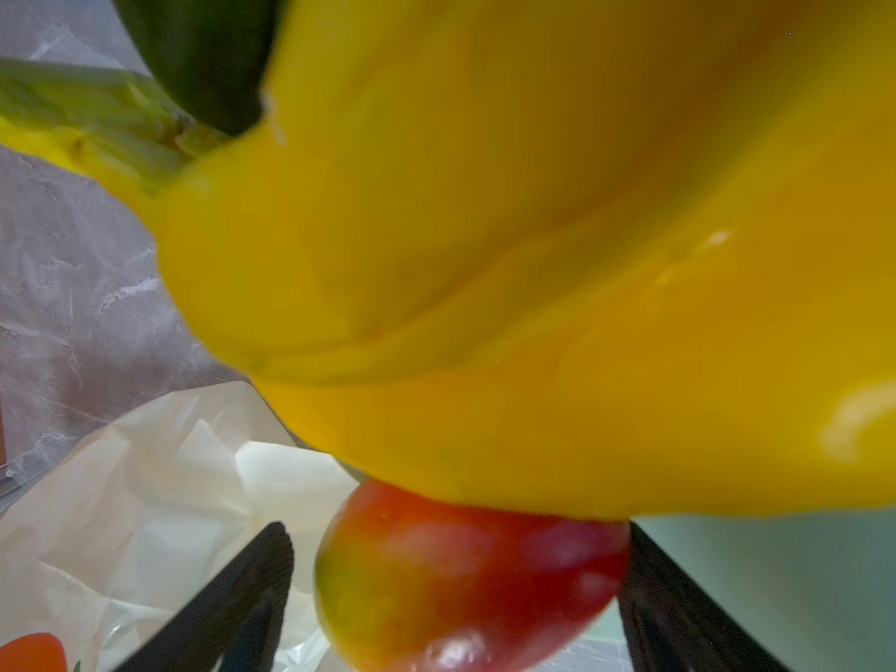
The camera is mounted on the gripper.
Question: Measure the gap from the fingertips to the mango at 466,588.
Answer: 2.3 centimetres.

